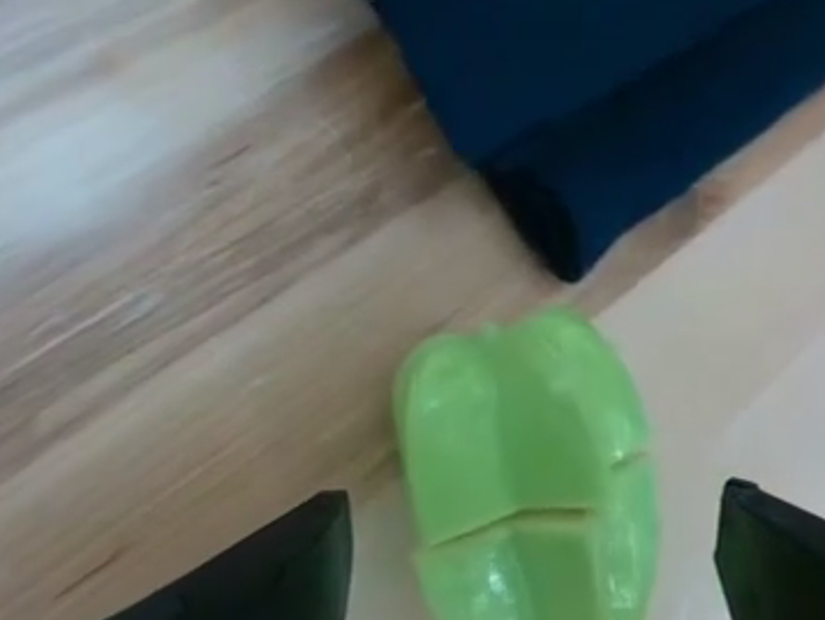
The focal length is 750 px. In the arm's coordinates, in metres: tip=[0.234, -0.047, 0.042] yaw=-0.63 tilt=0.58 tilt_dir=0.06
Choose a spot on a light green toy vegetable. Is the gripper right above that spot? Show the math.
Light green toy vegetable: at (528, 510)
Where the gripper would land: (461, 502)
Gap right in the image ≈ 0.011 m
Gap up in the image ≈ -0.002 m
Image right, in the arm's axes = (cos(yaw), sin(yaw)) = (cos(-0.63), sin(-0.63)) = (0.808, -0.589)
Image up, in the arm's axes = (-sin(yaw), cos(yaw)) = (0.589, 0.808)
Move = gap right × image right + gap up × image up = 0.011 × (0.808, -0.589) + (-0.002) × (0.589, 0.808) = (0.008, -0.008) m
Target = tip + move = (0.234, -0.047) + (0.008, -0.008) = (0.242, -0.055) m
Distance to move = √(0.008² + (-0.008)²) = 0.011 m
Lined up (within 0.02 m)? 0.011 < 0.02, so yes
